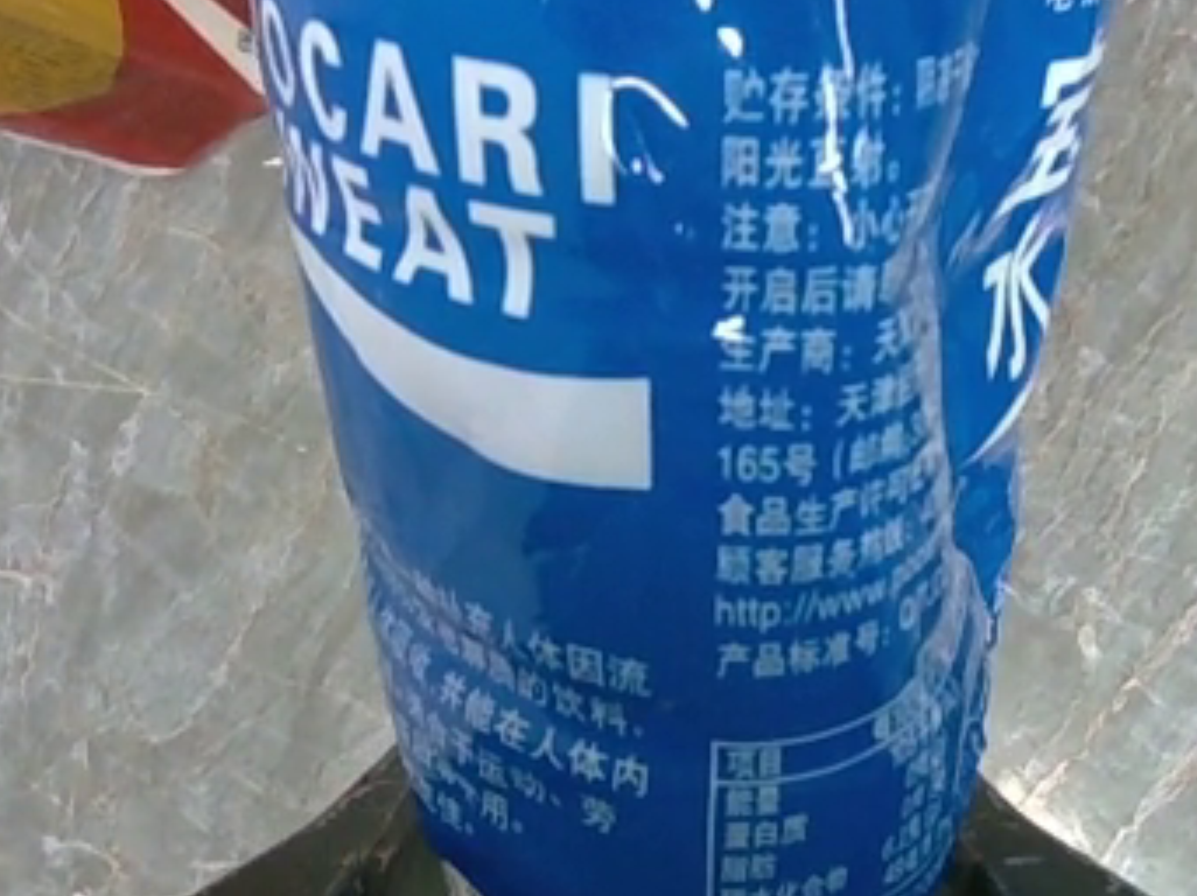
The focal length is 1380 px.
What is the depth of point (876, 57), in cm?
7.0
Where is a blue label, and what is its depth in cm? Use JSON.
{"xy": [610, 176], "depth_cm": 7.2}
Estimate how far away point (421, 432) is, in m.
0.086
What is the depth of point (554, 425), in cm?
8.1
